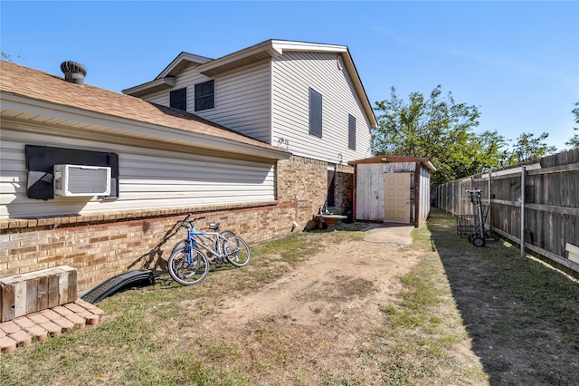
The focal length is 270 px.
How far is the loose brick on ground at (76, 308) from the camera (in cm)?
354.5
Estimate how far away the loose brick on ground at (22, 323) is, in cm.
310.4
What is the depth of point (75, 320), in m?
3.240
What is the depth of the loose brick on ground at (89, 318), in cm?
329.5
